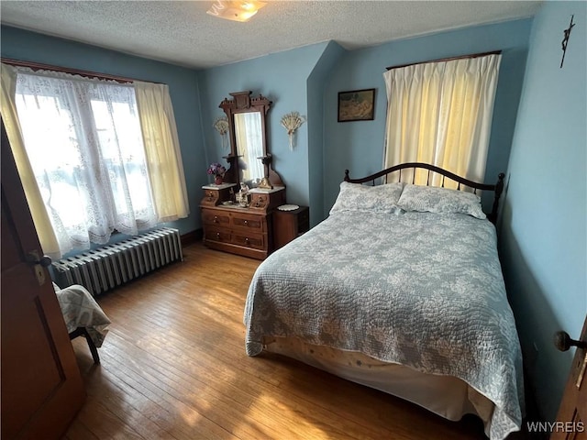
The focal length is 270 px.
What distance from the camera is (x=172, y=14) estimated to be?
82.6 inches

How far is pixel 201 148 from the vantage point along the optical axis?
4.09 meters

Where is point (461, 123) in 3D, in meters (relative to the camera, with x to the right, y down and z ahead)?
(1.68, -0.97, 2.71)

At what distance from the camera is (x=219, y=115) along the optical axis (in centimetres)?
385

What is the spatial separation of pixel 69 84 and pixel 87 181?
89 cm

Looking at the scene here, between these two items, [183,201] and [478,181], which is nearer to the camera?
[478,181]

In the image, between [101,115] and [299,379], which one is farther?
[101,115]

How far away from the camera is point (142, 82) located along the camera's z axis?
10.1 ft

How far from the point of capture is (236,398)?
159 centimetres

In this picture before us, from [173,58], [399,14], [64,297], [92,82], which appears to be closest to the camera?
[64,297]

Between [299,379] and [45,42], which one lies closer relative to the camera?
[299,379]

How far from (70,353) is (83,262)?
1.35 m

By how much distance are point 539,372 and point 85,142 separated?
3.86m

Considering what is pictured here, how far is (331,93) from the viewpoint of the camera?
339 cm

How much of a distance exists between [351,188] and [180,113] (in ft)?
8.33

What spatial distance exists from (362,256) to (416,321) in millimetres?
574

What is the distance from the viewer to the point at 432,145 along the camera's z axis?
9.55 feet

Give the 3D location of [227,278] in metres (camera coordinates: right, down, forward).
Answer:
(-0.73, 0.65, 3.03)

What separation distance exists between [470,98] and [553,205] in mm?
1679

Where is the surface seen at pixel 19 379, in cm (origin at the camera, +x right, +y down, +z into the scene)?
(-119, 69, 118)

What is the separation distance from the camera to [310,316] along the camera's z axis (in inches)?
61.7

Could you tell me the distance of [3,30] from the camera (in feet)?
7.13

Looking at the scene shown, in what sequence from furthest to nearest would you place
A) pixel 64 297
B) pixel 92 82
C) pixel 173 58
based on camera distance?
pixel 173 58 → pixel 92 82 → pixel 64 297
